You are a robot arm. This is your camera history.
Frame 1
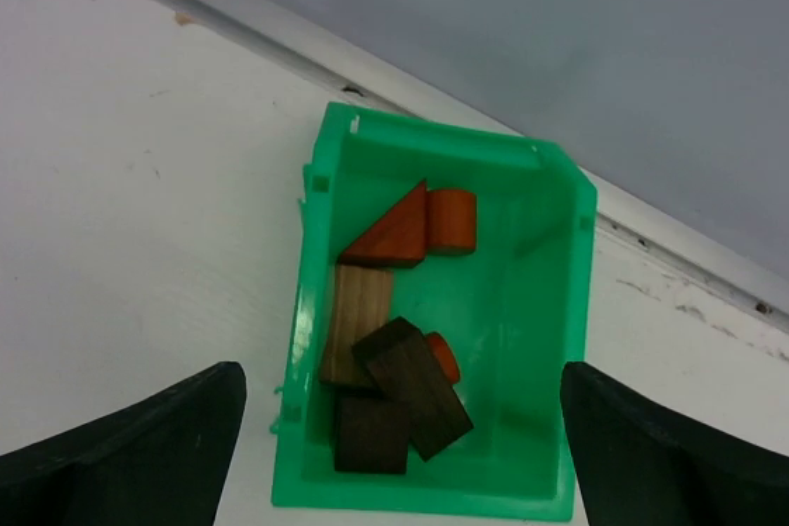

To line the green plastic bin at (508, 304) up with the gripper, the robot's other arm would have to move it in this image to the left.
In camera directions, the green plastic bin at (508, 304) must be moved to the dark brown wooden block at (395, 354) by 5.9 cm to the left, 2.3 cm down and 5.5 cm back.
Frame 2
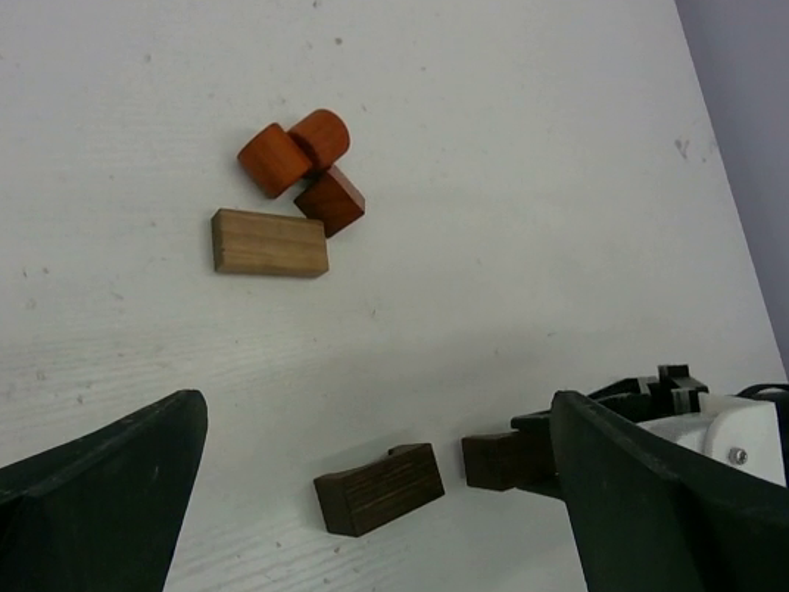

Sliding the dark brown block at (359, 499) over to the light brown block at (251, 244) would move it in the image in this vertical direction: up.
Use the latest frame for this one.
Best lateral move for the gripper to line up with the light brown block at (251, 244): left.
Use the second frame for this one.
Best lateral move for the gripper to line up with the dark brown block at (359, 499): left.
